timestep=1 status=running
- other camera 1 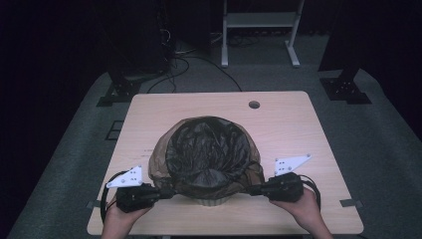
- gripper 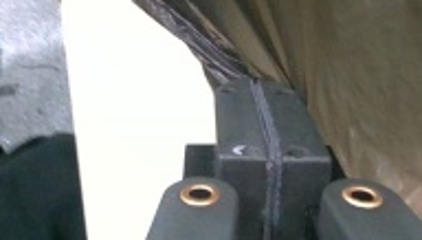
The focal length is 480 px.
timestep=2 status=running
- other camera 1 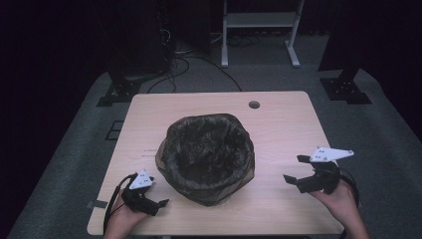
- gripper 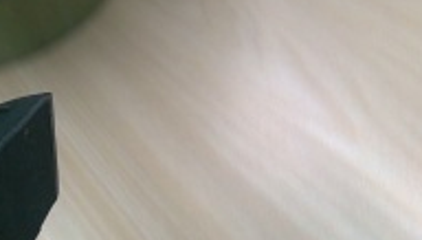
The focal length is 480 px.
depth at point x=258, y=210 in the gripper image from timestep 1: 84 millimetres
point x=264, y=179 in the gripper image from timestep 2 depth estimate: 208 millimetres
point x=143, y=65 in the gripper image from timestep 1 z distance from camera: 271 millimetres
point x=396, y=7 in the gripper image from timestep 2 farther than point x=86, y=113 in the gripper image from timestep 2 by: 37 millimetres
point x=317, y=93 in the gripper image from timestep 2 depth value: 232 millimetres
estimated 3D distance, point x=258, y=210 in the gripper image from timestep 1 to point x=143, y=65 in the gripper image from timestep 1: 199 millimetres
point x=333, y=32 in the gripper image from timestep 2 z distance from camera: 253 millimetres
